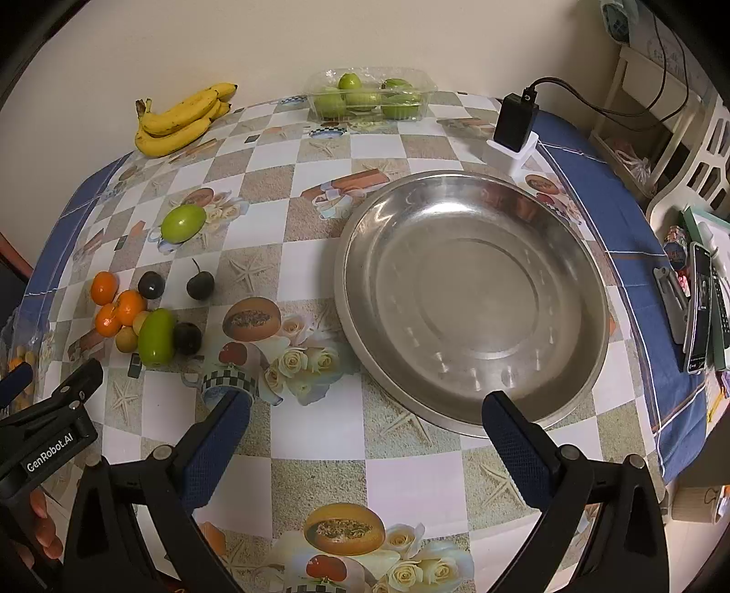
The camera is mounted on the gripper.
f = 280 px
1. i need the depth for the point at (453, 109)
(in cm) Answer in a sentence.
The camera sees the point at (453, 109) at a depth of 35.5 cm.
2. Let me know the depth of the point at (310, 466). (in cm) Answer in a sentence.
Relative to the camera, the point at (310, 466) sits at a depth of 16.6 cm.
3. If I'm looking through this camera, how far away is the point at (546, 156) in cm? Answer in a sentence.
The camera is separated from the point at (546, 156) by 30.6 cm.
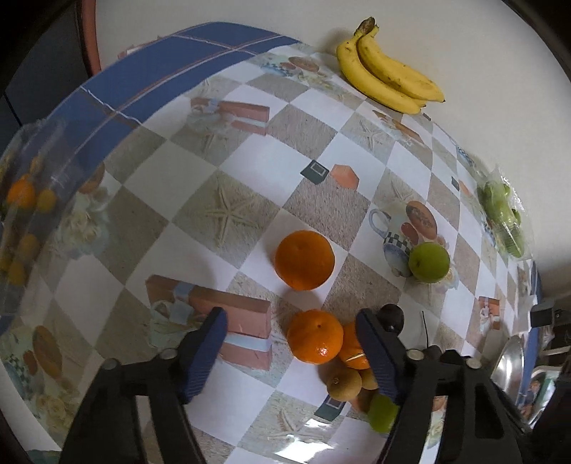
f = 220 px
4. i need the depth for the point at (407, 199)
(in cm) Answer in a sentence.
The camera sees the point at (407, 199) at a depth of 21.3 cm.
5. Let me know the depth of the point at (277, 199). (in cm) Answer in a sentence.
Relative to the camera, the point at (277, 199) sits at a depth of 17.4 cm.
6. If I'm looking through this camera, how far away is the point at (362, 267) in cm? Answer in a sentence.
The camera is separated from the point at (362, 267) by 17.7 cm.
